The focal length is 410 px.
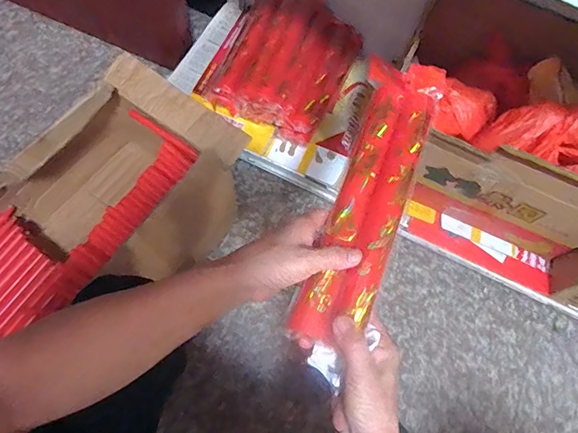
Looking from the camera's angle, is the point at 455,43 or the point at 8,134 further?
the point at 8,134

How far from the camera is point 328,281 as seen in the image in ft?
1.217

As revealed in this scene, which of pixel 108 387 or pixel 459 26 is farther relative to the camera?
pixel 459 26

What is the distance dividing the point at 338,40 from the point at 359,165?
1.942 feet

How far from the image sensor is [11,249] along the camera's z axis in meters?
0.775

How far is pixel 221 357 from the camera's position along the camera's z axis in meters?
0.818

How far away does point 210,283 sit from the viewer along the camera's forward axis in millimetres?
338

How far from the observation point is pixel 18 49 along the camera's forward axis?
1069mm

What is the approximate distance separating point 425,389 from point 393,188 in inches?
23.54

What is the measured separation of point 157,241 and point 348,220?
0.352 m

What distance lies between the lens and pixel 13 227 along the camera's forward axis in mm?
788

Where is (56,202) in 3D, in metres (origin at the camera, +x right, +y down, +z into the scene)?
(-0.510, -0.031, 0.895)

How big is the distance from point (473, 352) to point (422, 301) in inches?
5.63

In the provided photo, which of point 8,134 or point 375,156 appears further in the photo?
point 8,134

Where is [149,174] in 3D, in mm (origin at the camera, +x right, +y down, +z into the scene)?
(-265, -80, 772)

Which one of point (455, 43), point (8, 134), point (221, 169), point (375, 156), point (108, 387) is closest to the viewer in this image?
point (108, 387)

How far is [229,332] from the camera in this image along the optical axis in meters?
0.833

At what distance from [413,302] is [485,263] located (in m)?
0.173

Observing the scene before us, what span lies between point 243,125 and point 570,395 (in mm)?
874

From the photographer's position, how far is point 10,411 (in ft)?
0.932

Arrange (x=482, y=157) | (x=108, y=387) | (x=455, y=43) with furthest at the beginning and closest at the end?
(x=455, y=43)
(x=482, y=157)
(x=108, y=387)

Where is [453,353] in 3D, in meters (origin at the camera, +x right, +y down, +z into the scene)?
(0.344, 0.288, 0.854)

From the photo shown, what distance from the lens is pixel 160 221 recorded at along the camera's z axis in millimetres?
616
